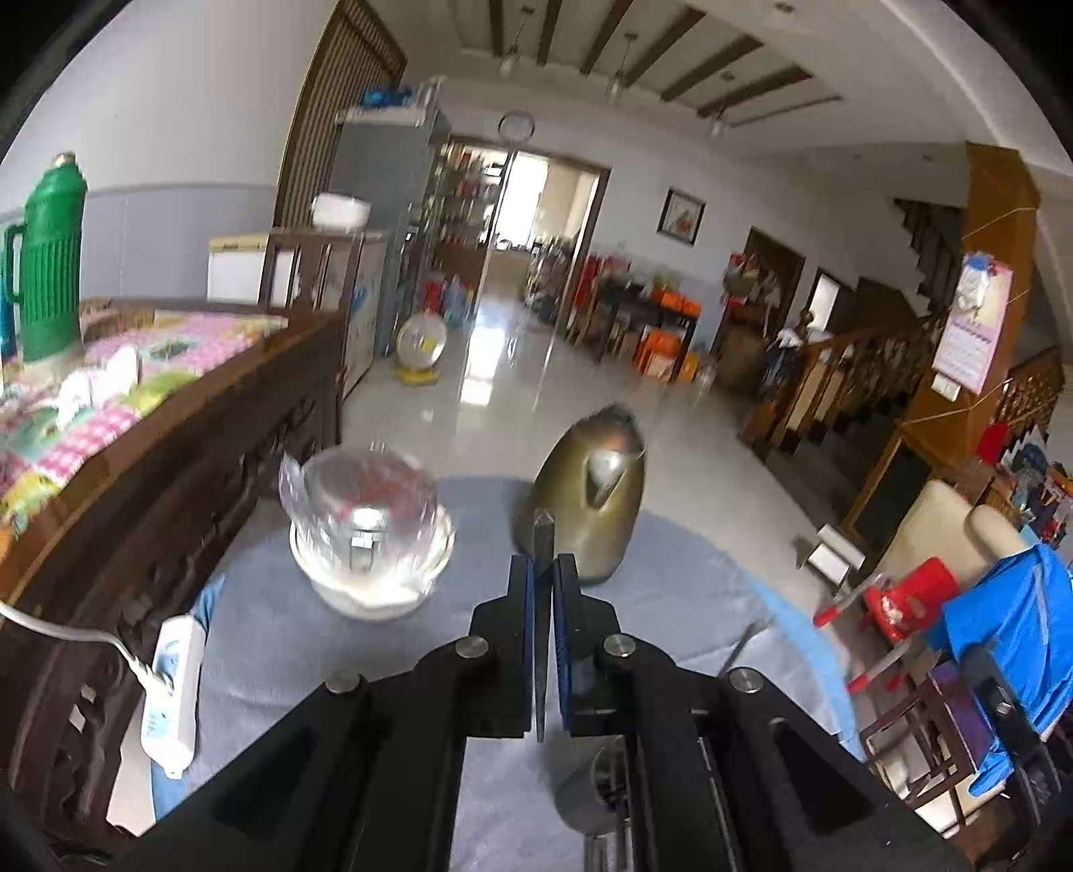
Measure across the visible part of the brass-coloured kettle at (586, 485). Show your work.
True size ≈ 13.9 cm
Endpoints: (543, 463), (638, 512)
Size in pixels = √((638 − 543)² + (512 − 463)²) = 107 px
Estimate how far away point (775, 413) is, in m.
2.807
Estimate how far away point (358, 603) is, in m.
0.370
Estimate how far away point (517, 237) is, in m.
4.201
